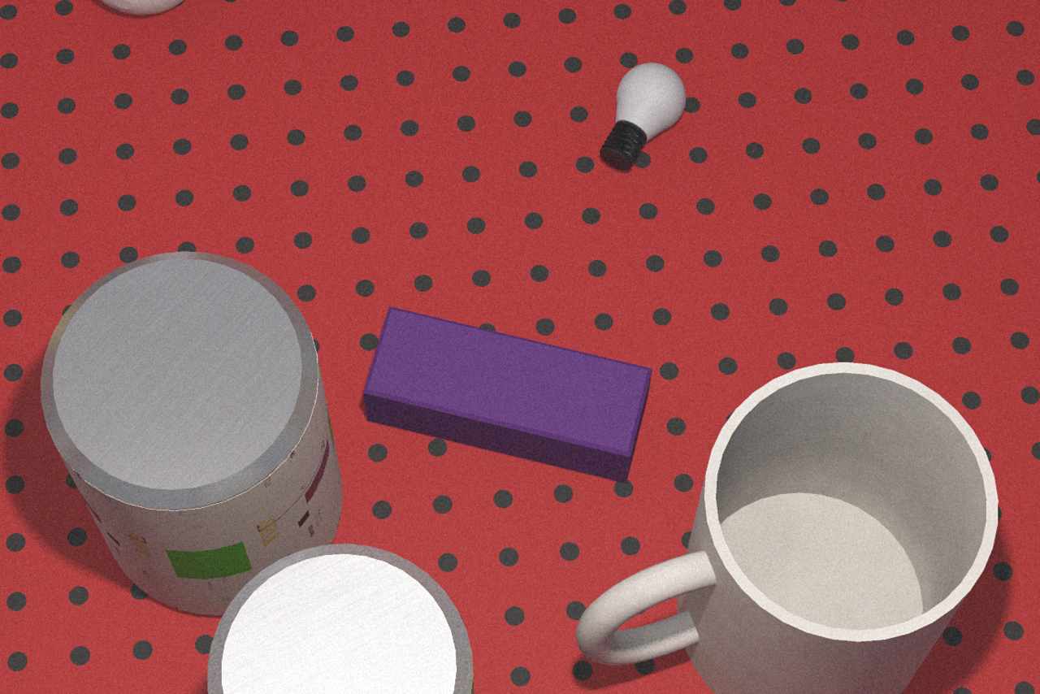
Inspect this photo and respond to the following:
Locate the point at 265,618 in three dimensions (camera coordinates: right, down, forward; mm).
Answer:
(-63, 68, 576)

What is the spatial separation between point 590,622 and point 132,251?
0.216 metres

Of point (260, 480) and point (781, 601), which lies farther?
point (781, 601)

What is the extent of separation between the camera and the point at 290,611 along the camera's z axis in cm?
57.7

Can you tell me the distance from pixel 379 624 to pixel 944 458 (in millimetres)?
168

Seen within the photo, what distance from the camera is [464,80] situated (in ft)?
2.535

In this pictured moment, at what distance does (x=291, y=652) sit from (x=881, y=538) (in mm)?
216

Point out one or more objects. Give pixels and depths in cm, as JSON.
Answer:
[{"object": "bulb", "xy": [643, 111], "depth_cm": 74.7}, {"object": "block", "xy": [507, 394], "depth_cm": 70.2}]

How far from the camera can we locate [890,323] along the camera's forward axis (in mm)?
740

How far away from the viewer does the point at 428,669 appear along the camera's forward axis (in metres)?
0.571

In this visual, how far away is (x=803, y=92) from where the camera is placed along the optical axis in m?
0.772

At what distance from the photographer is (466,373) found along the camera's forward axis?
704 millimetres

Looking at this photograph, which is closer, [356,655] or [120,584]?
[356,655]

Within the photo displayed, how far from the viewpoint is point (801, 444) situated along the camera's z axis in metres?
0.673

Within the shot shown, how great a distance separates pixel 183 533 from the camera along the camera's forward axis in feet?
2.042

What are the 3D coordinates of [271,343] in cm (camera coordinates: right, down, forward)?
(-6.6, -0.1, 61.7)

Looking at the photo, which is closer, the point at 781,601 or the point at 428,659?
the point at 428,659

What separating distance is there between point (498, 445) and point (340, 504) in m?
0.052
